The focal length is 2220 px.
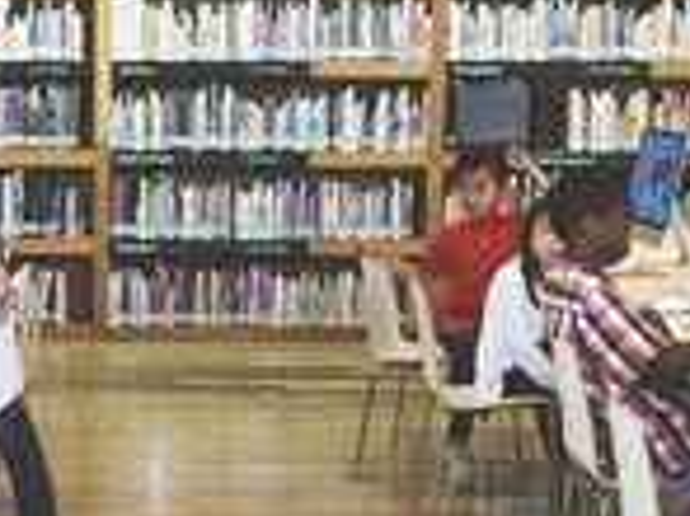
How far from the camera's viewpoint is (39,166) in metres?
8.99

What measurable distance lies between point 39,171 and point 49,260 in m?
0.37

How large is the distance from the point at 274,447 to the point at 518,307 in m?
1.63

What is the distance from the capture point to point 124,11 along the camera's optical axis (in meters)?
8.87

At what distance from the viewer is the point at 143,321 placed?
29.9 ft

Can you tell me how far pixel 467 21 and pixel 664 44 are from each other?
771 millimetres

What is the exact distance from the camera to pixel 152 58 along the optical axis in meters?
8.92

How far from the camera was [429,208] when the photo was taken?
911cm

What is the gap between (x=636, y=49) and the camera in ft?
30.0

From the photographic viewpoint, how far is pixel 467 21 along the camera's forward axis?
905 centimetres

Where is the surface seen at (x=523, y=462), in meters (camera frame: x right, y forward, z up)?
(0.52, 6.83, -0.61)

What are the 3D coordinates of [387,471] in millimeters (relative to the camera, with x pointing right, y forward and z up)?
(119, 6591, -622)

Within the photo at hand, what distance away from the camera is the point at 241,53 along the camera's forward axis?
29.5ft

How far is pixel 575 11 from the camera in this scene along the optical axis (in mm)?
9093

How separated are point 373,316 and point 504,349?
95 cm

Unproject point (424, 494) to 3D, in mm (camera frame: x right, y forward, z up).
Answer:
(215, 6257, -654)

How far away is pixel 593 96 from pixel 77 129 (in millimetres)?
2041
